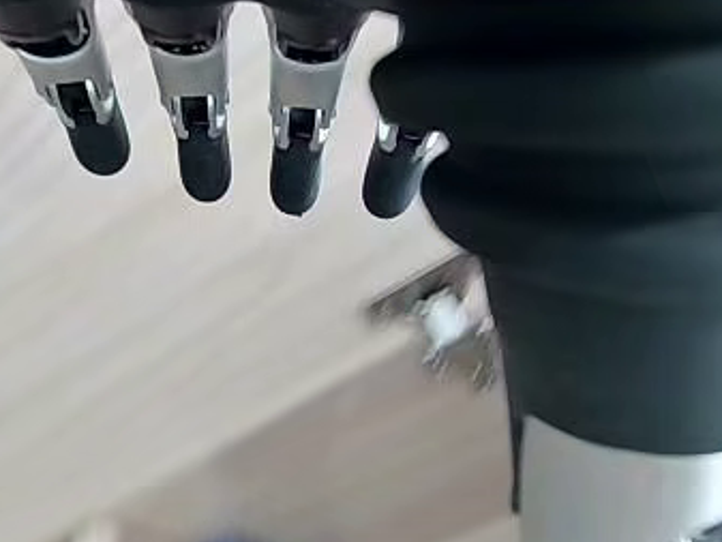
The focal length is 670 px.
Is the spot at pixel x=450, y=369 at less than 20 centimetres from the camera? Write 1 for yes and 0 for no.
0
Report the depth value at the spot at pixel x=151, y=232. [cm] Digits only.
27.8
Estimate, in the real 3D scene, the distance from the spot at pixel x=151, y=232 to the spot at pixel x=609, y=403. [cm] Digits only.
24.3
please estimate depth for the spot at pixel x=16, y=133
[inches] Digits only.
9.6
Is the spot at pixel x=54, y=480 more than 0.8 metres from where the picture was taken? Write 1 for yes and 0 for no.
0
